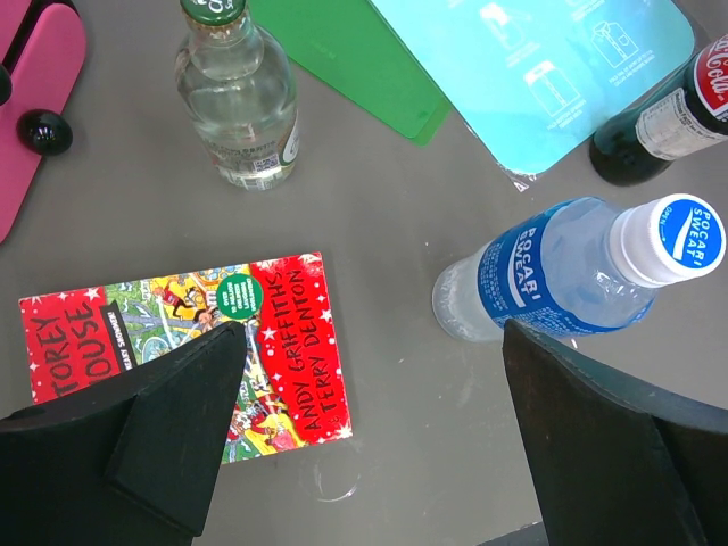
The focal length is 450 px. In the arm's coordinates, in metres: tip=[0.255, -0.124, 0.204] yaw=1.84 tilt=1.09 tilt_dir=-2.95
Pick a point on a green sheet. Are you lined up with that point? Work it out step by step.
Green sheet: at (339, 40)
Going straight down, the gripper lands at: (341, 351)
Error right in the image ≈ -0.006 m
Error up in the image ≈ 0.256 m
Image right, in the arm's axes = (cos(yaw), sin(yaw)) = (cos(1.84), sin(1.84)) = (-0.266, 0.964)
Image up, in the arm's axes = (-sin(yaw), cos(yaw)) = (-0.964, -0.266)
Move = error right × image right + error up × image up = -0.006 × (-0.266, 0.964) + 0.256 × (-0.964, -0.266) = (-0.245, -0.074) m
New position = tip + move = (0.255, -0.124) + (-0.245, -0.074) = (0.010, -0.198) m
Length of the move = √((-0.245)² + (-0.074)²) = 0.256 m
Lined up (within 0.02 m)? 0.256 ≥ 0.02, so no
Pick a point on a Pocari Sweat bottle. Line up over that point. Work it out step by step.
Pocari Sweat bottle: at (582, 270)
Going straight down, the gripper lands at: (341, 351)
Error right in the image ≈ 0.087 m
Error up in the image ≈ 0.027 m
Image right, in the arm's axes = (cos(yaw), sin(yaw)) = (cos(1.84), sin(1.84)) = (-0.266, 0.964)
Image up, in the arm's axes = (-sin(yaw), cos(yaw)) = (-0.964, -0.266)
Move = error right × image right + error up × image up = 0.087 × (-0.266, 0.964) + 0.027 × (-0.964, -0.266) = (-0.049, 0.077) m
New position = tip + move = (0.255, -0.124) + (-0.049, 0.077) = (0.206, -0.047) m
Length of the move = √((-0.049)² + 0.077²) = 0.091 m
Already lined up (within 0.02 m)? 0.091 ≥ 0.02, so no
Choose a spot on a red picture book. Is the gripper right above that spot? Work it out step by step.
Red picture book: at (89, 334)
Going straight down, the gripper lands at: (341, 351)
Error right in the image ≈ -0.167 m
Error up in the image ≈ 0.009 m
Image right, in the arm's axes = (cos(yaw), sin(yaw)) = (cos(1.84), sin(1.84)) = (-0.266, 0.964)
Image up, in the arm's axes = (-sin(yaw), cos(yaw)) = (-0.964, -0.266)
Move = error right × image right + error up × image up = -0.167 × (-0.266, 0.964) + 0.009 × (-0.964, -0.266) = (0.036, -0.163) m
New position = tip + move = (0.255, -0.124) + (0.036, -0.163) = (0.291, -0.287) m
Length of the move = √(0.036² + (-0.163)²) = 0.167 m
Lined up (within 0.02 m)? 0.167 ≥ 0.02, so no
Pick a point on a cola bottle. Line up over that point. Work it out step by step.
Cola bottle: at (680, 120)
Going straight down, the gripper lands at: (341, 351)
Error right in the image ≈ 0.219 m
Error up in the image ≈ 0.150 m
Image right, in the arm's axes = (cos(yaw), sin(yaw)) = (cos(1.84), sin(1.84)) = (-0.266, 0.964)
Image up, in the arm's axes = (-sin(yaw), cos(yaw)) = (-0.964, -0.266)
Move = error right × image right + error up × image up = 0.219 × (-0.266, 0.964) + 0.150 × (-0.964, -0.266) = (-0.203, 0.171) m
New position = tip + move = (0.255, -0.124) + (-0.203, 0.171) = (0.052, 0.047) m
Length of the move = √((-0.203)² + 0.171²) = 0.265 m
Already lined up (within 0.02 m)? 0.265 ≥ 0.02, so no
